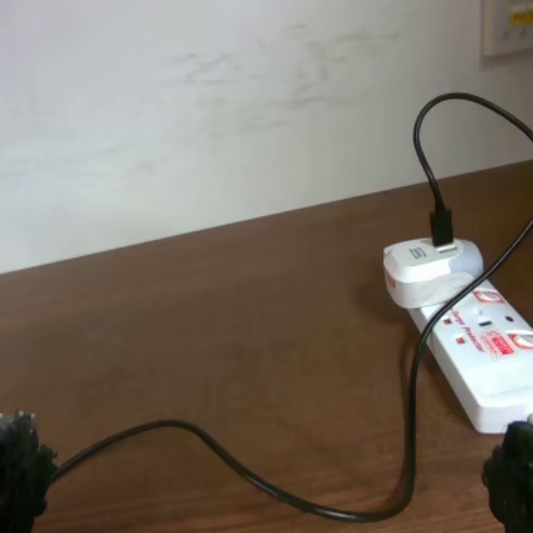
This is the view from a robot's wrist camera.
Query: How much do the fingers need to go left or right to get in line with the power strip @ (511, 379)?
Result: From here, 141 millimeters right.
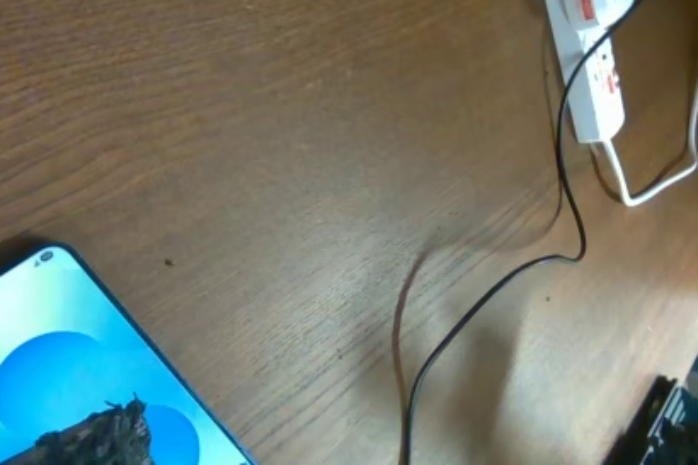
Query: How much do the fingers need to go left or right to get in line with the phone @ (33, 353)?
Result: From here, 150 millimeters left.
